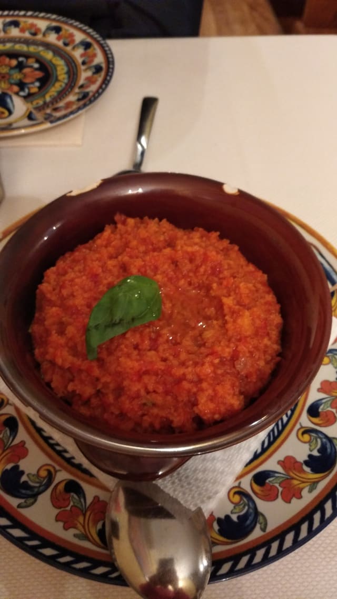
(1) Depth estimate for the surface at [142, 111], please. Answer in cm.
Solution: 51.7 cm
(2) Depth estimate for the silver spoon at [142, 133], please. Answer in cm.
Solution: 50.1 cm
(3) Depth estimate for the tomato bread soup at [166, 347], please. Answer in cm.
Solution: 32.2 cm
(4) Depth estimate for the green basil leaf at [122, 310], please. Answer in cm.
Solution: 31.2 cm
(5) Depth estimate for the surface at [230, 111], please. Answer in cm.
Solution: 53.3 cm
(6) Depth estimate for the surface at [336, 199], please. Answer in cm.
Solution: 46.2 cm
